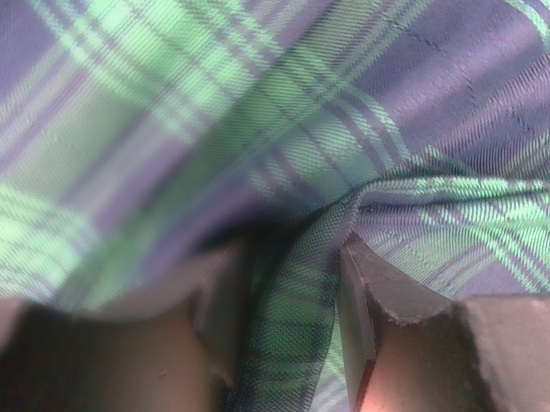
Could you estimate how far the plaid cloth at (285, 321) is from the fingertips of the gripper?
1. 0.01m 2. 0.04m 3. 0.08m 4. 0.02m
2. 0.04m
